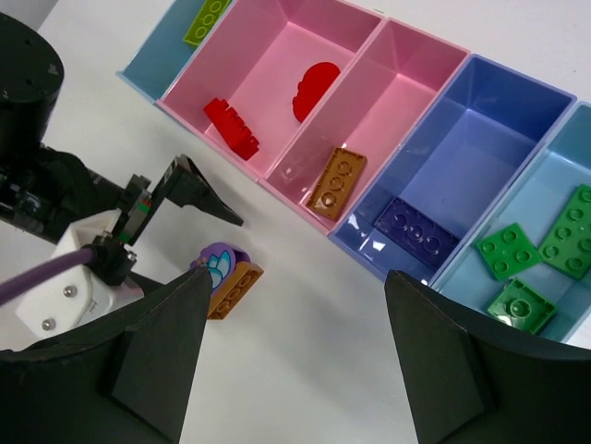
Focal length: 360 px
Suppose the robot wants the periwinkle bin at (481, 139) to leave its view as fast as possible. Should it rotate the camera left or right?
left
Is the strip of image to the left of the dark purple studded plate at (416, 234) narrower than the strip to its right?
no
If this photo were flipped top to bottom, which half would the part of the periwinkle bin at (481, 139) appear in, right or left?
right
